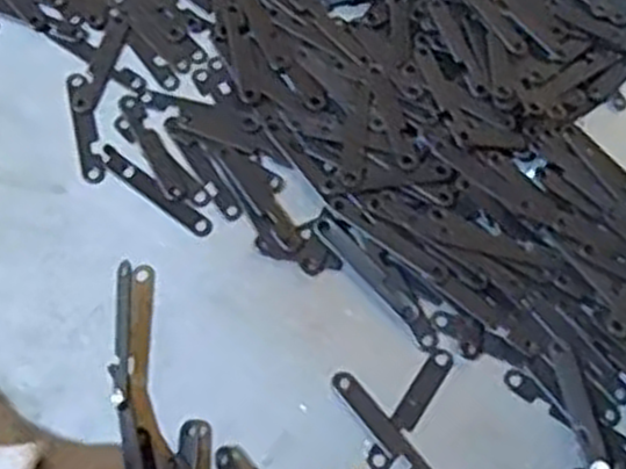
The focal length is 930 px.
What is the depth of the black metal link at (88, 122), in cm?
37.5
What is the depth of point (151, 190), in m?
0.361
